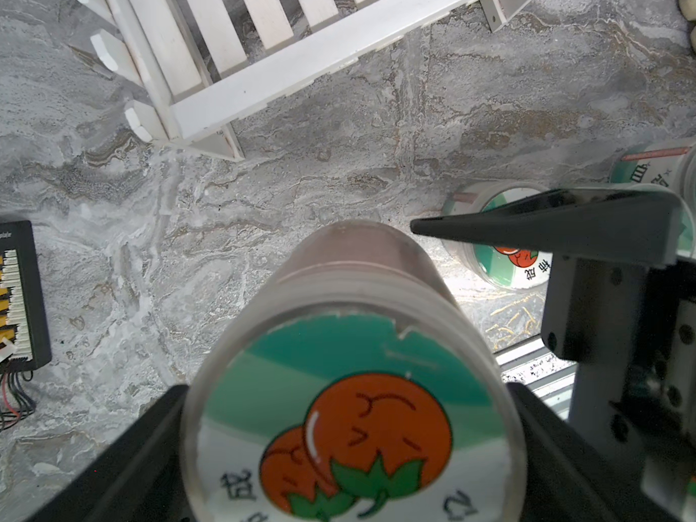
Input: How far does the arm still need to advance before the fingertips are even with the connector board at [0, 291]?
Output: 19.8 cm
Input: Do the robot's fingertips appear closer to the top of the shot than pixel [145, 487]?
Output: yes
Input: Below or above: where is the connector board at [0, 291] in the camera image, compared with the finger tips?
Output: above
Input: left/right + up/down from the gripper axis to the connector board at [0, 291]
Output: left 33.6 cm / down 12.3 cm
